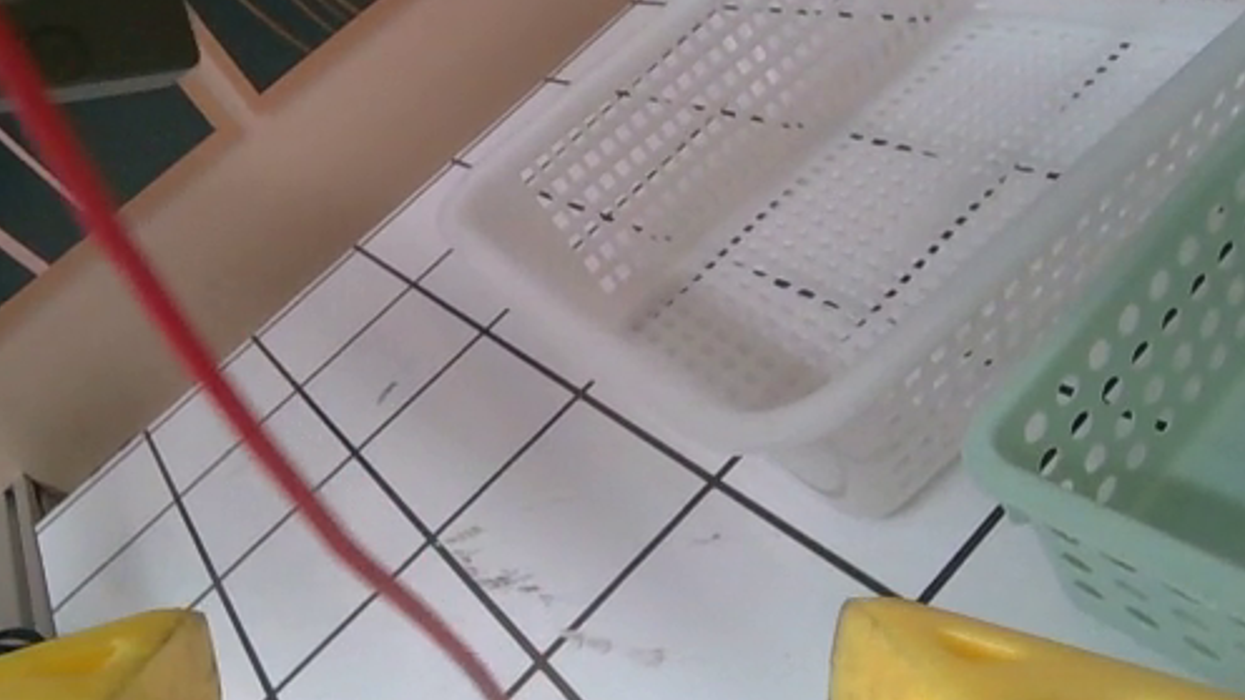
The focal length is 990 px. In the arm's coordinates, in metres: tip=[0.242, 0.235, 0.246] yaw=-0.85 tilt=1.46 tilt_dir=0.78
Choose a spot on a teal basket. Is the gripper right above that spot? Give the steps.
Teal basket: pixel (1145, 437)
Where the gripper would land: (523, 657)
Gap right in the picture ≈ 0.110 m
Gap up in the picture ≈ 0.164 m
Picture right, in the arm's axes = (cos(yaw), sin(yaw)) = (cos(-0.85), sin(-0.85)) = (0.660, -0.751)
Picture up, in the arm's axes = (-sin(yaw), cos(yaw)) = (0.751, 0.660)
Move = gap right × picture right + gap up × picture up = 0.110 × (0.660, -0.751) + 0.164 × (0.751, 0.660) = (0.196, 0.026) m
Target = tip + move = (0.242, 0.235) + (0.196, 0.026) = (0.438, 0.261) m
Distance to move = √(0.196² + 0.026²) = 0.198 m
Lined up (within 0.02 m)? 0.198 ≥ 0.02, so no
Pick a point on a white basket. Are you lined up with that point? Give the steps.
White basket: pixel (779, 219)
Where the gripper would land: (523, 657)
Gap right in the picture ≈ 0.041 m
Gap up in the picture ≈ 0.377 m
Picture right, in the arm's axes = (cos(yaw), sin(yaw)) = (cos(-0.85), sin(-0.85)) = (0.660, -0.751)
Picture up, in the arm's axes = (-sin(yaw), cos(yaw)) = (0.751, 0.660)
Move = gap right × picture right + gap up × picture up = 0.041 × (0.660, -0.751) + 0.377 × (0.751, 0.660) = (0.310, 0.218) m
Target = tip + move = (0.242, 0.235) + (0.310, 0.218) = (0.552, 0.453) m
Distance to move = √(0.310² + 0.218²) = 0.379 m
Lined up (within 0.02 m)? 0.379 ≥ 0.02, so no
